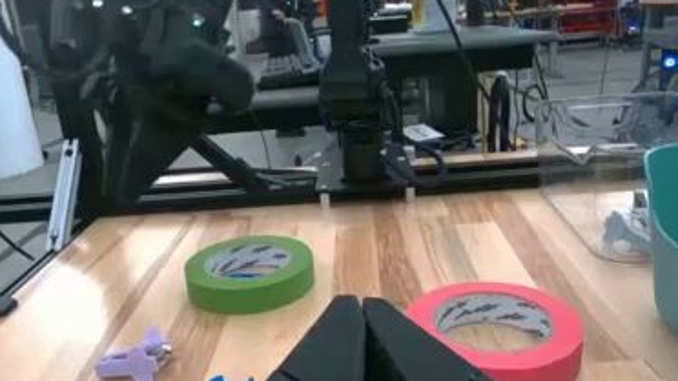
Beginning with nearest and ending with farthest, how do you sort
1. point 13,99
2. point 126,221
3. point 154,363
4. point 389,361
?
point 389,361
point 154,363
point 126,221
point 13,99

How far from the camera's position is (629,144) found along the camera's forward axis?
2.068ft

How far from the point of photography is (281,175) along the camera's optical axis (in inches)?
31.99

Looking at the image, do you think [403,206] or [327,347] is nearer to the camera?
[327,347]

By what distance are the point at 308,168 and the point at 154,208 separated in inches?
8.69

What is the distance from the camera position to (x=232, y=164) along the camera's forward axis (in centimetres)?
74.8

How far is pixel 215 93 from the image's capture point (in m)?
0.381

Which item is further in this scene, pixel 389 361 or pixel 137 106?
pixel 137 106

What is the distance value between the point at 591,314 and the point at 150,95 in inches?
14.24

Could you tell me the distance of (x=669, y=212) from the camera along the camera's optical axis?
451 millimetres

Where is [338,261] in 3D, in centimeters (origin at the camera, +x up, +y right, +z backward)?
(-7.1, -0.2, -58.4)

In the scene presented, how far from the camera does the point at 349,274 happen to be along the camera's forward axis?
21.86 inches

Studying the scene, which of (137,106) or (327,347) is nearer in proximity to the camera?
(327,347)

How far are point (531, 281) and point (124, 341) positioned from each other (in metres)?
0.346

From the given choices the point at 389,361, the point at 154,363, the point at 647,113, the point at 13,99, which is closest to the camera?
the point at 389,361

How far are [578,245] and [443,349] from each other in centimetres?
54.5

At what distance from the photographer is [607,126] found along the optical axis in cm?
69.7

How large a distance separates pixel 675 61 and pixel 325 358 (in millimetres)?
4450

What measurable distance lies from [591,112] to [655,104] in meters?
0.068

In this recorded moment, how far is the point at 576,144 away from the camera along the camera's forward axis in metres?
0.698

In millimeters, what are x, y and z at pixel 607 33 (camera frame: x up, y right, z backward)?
(1182, 2031, -4645)

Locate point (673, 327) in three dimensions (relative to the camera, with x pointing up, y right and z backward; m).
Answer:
(-0.096, 0.233, -0.419)

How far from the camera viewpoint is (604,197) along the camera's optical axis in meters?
0.622
